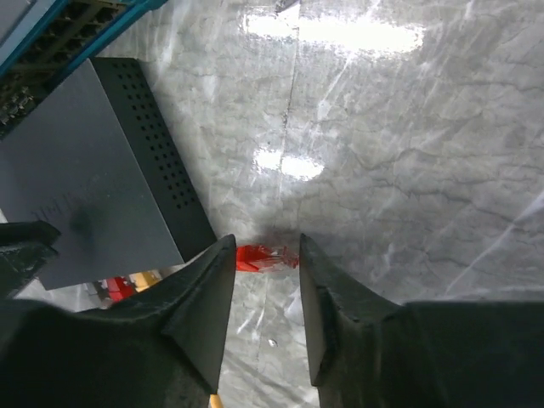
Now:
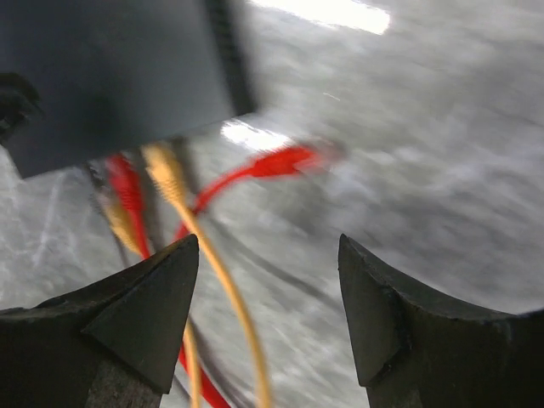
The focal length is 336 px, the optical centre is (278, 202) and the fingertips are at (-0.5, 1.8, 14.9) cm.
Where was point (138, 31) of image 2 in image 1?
[105, 188]
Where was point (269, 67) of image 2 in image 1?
[220, 204]
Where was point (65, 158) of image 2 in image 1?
[76, 279]
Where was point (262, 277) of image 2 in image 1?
[249, 379]
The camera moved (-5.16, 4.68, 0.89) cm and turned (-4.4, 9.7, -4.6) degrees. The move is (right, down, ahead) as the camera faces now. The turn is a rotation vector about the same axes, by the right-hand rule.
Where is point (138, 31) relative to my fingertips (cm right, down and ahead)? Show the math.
Same point in image 1: (105, 188)
Lens distortion: small
Without the rotation = (105, 188) rotated by (4.4, -9.7, 4.6) degrees = (27, 141)
Shift in x = 27 - 138 = -111 px
Pixels from centre = 27 - 278 = -251 px
Depth = (focal length · move right - pixels from centre · move ahead) / shift = (336 · (-5.16) - (-251) · 0.89) / (-111) = (-1733.76 - (-223.39)) / (-111) = -1510.37 / (-111) = 13.6 cm
Right of the camera ≈ -5.8 cm
Down from the camera ≈ -7.0 cm
Offset = (right, down, depth) - fingertips = (-5.8, -7.0, 13.6) - (-0.5, 1.8, 14.9) = (-5.3, -8.8, -1.3) cm
If I closed now, would that point be between the fingertips? no
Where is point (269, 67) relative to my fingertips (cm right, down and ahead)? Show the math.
Same point in image 1: (220, 204)
Lens distortion: small
Without the rotation = (220, 204) rotated by (4.4, -9.7, 4.6) degrees = (160, 170)
Shift in x = 160 - 269 = -109 px
Pixels from centre = 160 - 278 = -118 px
Depth = (focal length · move right - pixels from centre · move ahead) / shift = (336 · (-5.16) - (-118) · 0.89) / (-109) = (-1733.76 - (-105.02)) / (-109) = -1628.74 / (-109) = 14.9 cm
Right of the camera = (x - centre x) · depth / focal length = (269 - 278) · 14.9 / 336 = -0.4 cm
Down from the camera = (y - centre y) · depth / focal length = (67 - 202) · 14.9 / 336 = -6.0 cm
Offset = (right, down, depth) - fingertips = (-0.4, -6.0, 14.9) - (-0.5, 1.8, 14.9) = (0.1, -7.8, 0.0) cm
If I closed now, would that point be between the fingertips? no
